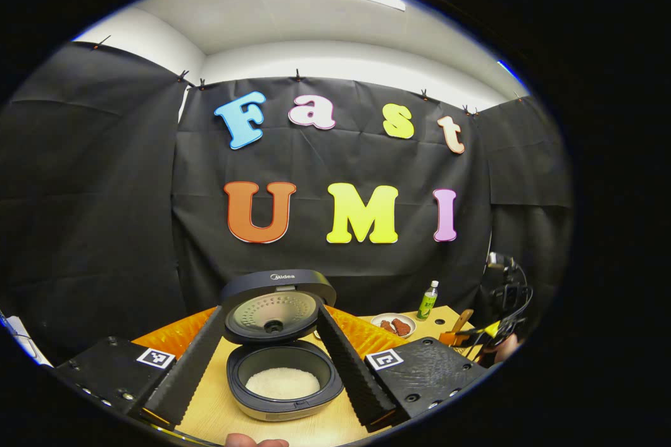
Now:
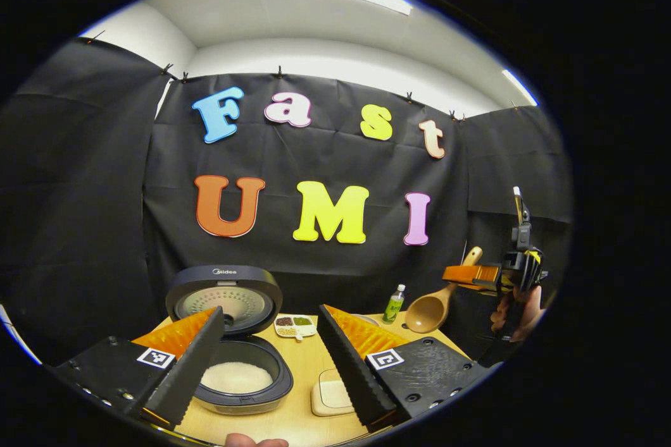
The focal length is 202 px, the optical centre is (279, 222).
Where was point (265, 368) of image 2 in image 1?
[313, 373]
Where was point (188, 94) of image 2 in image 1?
[209, 101]
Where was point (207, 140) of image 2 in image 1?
[234, 146]
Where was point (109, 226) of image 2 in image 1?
[137, 235]
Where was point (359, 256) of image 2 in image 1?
[392, 255]
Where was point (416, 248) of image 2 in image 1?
[445, 244]
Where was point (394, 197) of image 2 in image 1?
[422, 195]
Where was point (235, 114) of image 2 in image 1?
[259, 119]
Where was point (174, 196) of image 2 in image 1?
[204, 204]
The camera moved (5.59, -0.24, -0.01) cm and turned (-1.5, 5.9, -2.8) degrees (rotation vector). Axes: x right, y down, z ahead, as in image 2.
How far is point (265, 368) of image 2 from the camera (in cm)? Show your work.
Match in image 1: (313, 373)
Lens distortion: too large to triangulate
Depth by eye ≈ 38.2 cm
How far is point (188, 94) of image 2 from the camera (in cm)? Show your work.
Match in image 1: (209, 101)
Lens distortion: too large to triangulate
Depth by eye ≈ 79.3 cm
